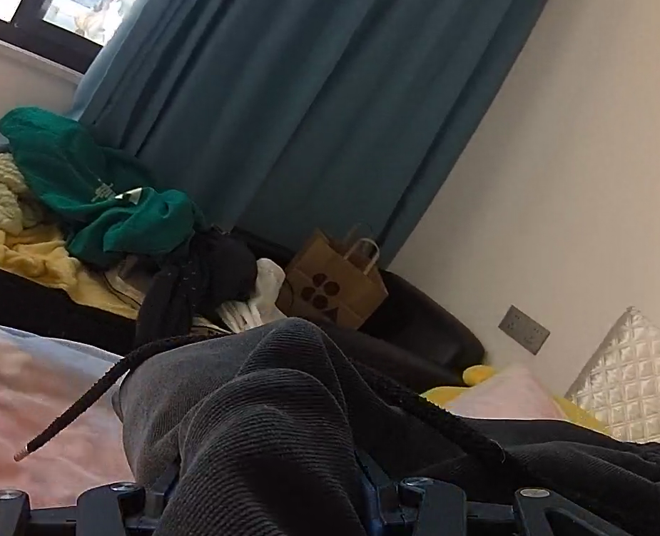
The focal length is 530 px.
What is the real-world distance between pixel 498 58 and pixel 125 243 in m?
1.660

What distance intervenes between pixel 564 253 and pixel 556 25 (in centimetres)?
103.2

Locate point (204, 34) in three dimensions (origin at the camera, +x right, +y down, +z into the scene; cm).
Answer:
(-35.4, -70.8, 146.2)

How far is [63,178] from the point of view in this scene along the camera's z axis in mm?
1238

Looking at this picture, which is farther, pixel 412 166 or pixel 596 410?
pixel 412 166

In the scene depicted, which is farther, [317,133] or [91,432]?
[317,133]

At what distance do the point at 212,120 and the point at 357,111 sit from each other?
54.5cm

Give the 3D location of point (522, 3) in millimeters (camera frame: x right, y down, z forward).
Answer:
(829, -1124, 1953)

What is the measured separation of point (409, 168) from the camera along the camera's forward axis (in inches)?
81.36

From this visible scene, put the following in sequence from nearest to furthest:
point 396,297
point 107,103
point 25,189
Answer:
1. point 25,189
2. point 107,103
3. point 396,297

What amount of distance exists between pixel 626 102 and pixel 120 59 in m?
1.639

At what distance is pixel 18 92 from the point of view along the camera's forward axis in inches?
52.76

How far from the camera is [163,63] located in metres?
1.442

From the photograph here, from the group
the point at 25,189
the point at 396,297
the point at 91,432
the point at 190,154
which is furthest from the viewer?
the point at 396,297

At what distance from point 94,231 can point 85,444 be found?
2.877 ft

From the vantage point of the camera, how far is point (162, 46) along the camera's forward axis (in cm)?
139.7

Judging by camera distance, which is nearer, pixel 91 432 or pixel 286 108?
pixel 91 432

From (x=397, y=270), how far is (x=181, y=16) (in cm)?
129.2

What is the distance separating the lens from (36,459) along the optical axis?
1.207 feet

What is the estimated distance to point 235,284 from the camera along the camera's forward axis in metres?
1.326

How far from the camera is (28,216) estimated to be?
1.167 meters

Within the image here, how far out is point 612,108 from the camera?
64.78 inches

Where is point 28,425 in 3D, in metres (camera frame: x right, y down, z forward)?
(-0.258, 0.131, 0.392)
